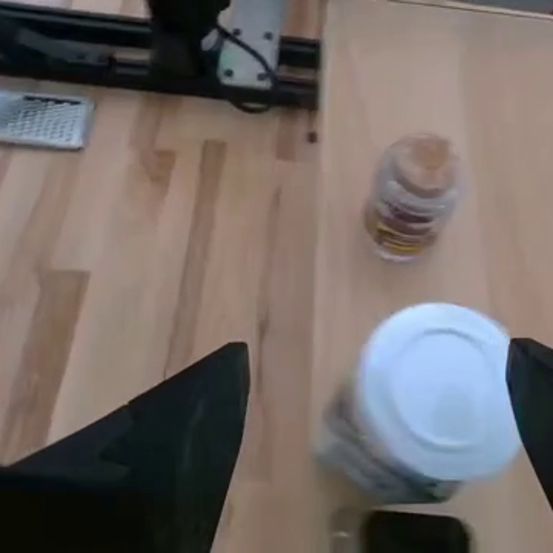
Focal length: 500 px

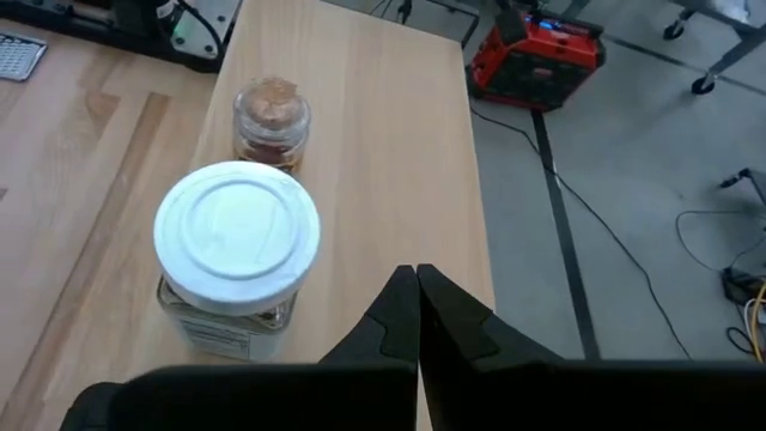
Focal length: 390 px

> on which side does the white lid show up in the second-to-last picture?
Right.
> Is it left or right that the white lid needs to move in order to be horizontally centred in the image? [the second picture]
Right.
